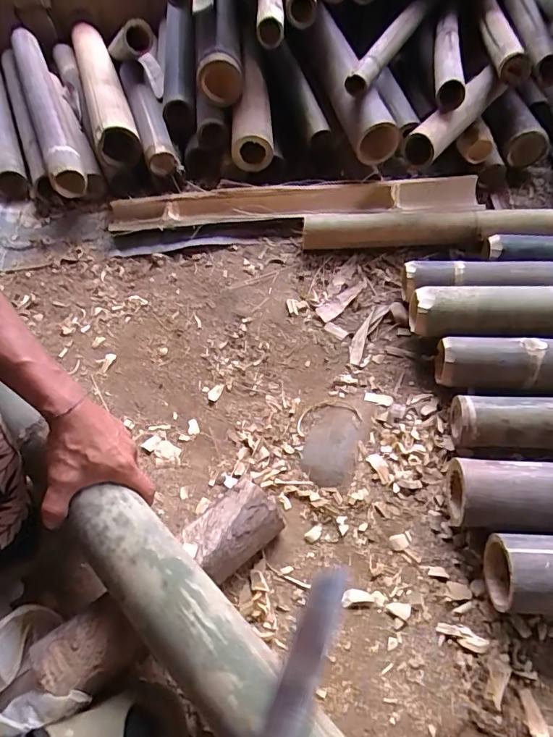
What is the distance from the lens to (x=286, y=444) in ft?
1.976

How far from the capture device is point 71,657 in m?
0.431

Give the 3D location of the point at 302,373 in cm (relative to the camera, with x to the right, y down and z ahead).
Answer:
(3.9, 0.8, 67.3)

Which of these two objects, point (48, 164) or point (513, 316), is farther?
point (48, 164)

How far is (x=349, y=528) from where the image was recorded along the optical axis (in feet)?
1.765

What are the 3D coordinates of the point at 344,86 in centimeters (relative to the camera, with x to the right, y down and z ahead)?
(11.4, -47.6, 77.0)

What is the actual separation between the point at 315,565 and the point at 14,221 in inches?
32.19

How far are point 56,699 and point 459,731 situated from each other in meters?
0.376

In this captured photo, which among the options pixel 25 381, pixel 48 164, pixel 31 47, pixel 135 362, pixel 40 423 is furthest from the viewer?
pixel 31 47

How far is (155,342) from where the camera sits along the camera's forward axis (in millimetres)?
724

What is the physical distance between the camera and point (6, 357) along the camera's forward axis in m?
0.410

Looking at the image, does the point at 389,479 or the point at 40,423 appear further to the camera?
the point at 389,479

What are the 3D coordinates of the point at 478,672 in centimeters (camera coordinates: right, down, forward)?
(20.1, 30.3, 45.4)

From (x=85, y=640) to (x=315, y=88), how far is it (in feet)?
3.176

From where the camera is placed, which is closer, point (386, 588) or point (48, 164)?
point (386, 588)

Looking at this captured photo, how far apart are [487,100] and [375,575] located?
2.536 feet

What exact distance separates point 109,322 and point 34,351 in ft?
1.067

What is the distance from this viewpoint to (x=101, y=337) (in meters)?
0.735

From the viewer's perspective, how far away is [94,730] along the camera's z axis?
413 mm

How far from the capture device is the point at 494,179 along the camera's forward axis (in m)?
0.832

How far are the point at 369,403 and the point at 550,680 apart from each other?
344 mm

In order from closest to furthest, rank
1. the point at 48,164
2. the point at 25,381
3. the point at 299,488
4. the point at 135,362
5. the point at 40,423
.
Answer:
the point at 25,381
the point at 40,423
the point at 299,488
the point at 135,362
the point at 48,164

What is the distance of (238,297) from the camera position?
0.736 metres
